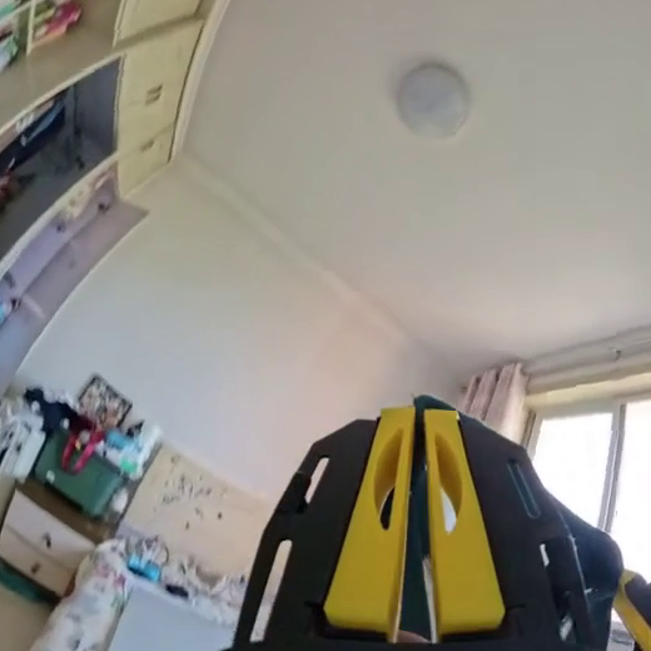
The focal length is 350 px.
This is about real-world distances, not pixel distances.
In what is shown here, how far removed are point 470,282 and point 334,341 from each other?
3.781ft

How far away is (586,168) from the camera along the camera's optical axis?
131.9 centimetres

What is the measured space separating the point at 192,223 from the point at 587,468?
3.350 m

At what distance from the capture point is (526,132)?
1388mm

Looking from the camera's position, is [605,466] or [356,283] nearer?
[605,466]

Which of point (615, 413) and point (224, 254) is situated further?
point (224, 254)

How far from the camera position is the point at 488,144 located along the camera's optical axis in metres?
1.545

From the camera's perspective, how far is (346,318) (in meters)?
2.967

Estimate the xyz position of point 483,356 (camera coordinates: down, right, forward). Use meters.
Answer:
(0.232, 1.343, 2.779)

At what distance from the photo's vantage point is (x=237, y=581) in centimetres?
156.6

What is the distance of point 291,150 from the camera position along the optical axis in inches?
86.52

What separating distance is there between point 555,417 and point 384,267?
1.779 m

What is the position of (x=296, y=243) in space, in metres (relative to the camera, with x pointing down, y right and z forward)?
(-0.656, -0.248, 2.856)

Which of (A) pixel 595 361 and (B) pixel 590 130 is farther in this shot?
(A) pixel 595 361

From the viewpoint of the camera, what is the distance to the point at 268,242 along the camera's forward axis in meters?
2.881

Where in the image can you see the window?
(629, 491)

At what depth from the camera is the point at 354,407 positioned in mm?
2729

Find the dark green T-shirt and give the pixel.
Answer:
(417, 553)

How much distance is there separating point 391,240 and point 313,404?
1303 millimetres
